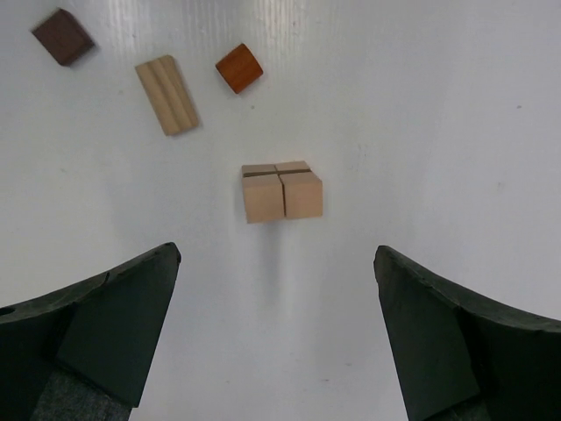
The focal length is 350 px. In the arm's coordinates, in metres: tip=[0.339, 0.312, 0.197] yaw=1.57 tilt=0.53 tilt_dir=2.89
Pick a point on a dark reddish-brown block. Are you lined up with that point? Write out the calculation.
Dark reddish-brown block: at (61, 34)
Spot straight below the gripper: (254, 157)
Error right in the picture ≈ -0.145 m
Error up in the picture ≈ 0.102 m
Picture right, in the arm's axes = (cos(yaw), sin(yaw)) = (cos(1.57), sin(1.57)) = (0.001, 1.000)
Picture up, in the arm's axes = (-sin(yaw), cos(yaw)) = (-1.000, 0.001)
Move = error right × picture right + error up × picture up = -0.145 × (0.001, 1.000) + 0.102 × (-1.000, 0.001) = (-0.102, -0.145) m
Goal = tip + move = (0.339, 0.312) + (-0.102, -0.145) = (0.237, 0.167) m
Length of the move = √((-0.102)² + (-0.145)²) = 0.177 m
Lined up (within 0.02 m)? 0.177 ≥ 0.02, so no
